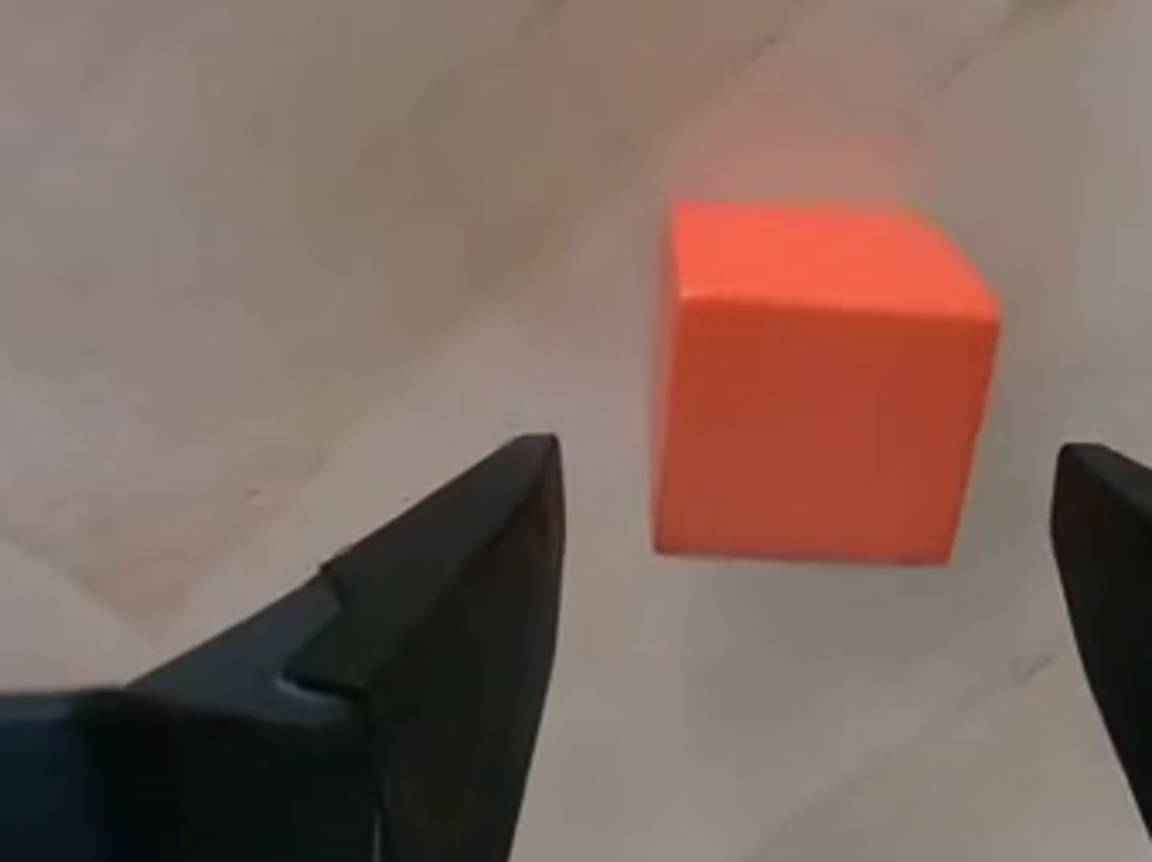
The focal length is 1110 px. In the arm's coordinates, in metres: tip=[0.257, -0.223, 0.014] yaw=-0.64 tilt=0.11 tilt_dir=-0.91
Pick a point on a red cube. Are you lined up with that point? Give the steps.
Red cube: at (816, 379)
Going straight down, the gripper lands at: (842, 499)
Gap right in the picture ≈ -0.004 m
Gap up in the picture ≈ 0.016 m
Picture right, in the arm's axes = (cos(yaw), sin(yaw)) = (cos(-0.64), sin(-0.64)) = (0.802, -0.597)
Picture up, in the arm's axes = (-sin(yaw), cos(yaw)) = (0.597, 0.802)
Move = gap right × picture right + gap up × picture up = -0.004 × (0.802, -0.597) + 0.016 × (0.597, 0.802) = (0.006, 0.015) m
Goal = tip + move = (0.257, -0.223) + (0.006, 0.015) = (0.263, -0.208) m
Distance to move = √(0.006² + 0.015²) = 0.016 m
Lined up (within 0.02 m)? 0.016 < 0.02, so yes
